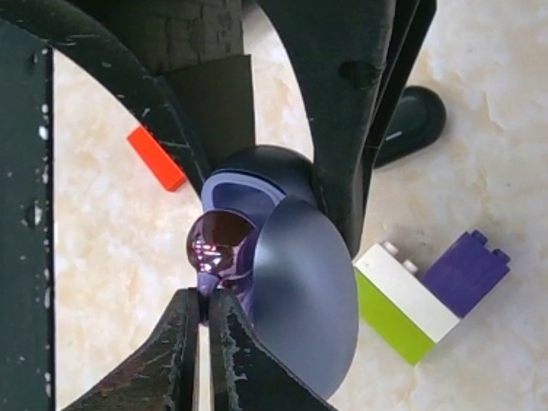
- Is the purple brick more than 0.076 m in width?
[A] No
[B] Yes
- A
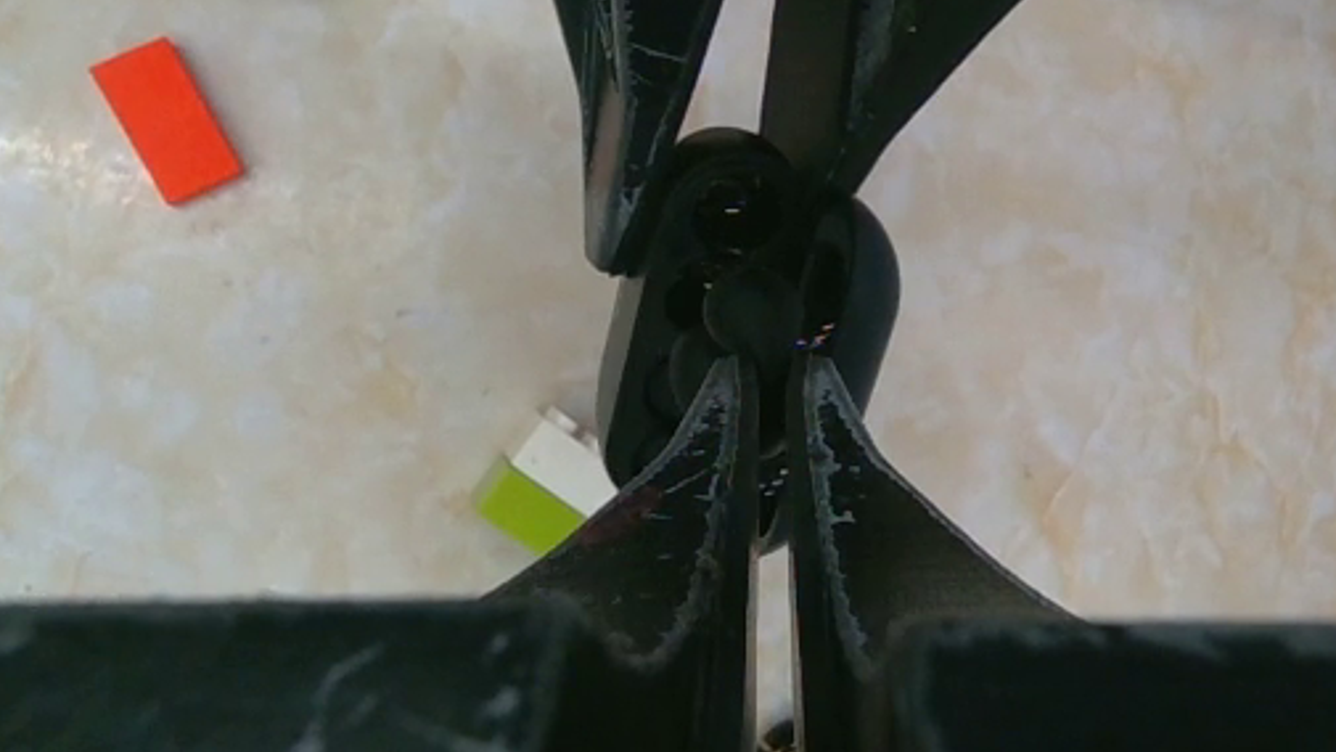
- Is the red block more than 0.056 m in width?
[A] No
[B] Yes
- A
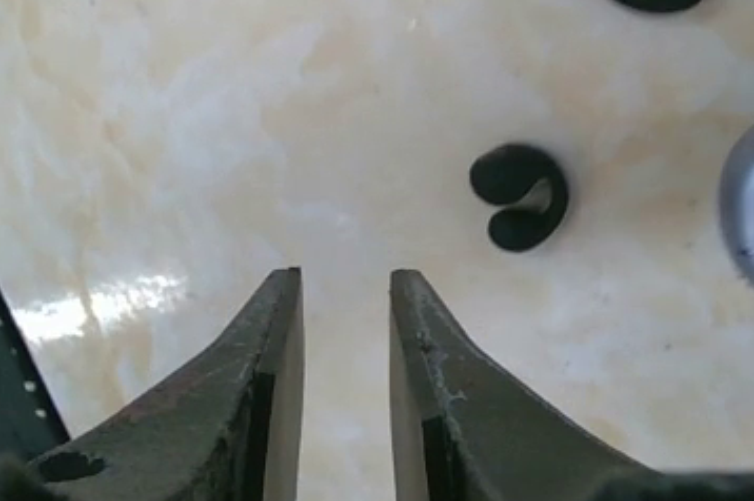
- Is the black earbud at (517,173) more than 0.03 m in width?
[A] Yes
[B] No
- B
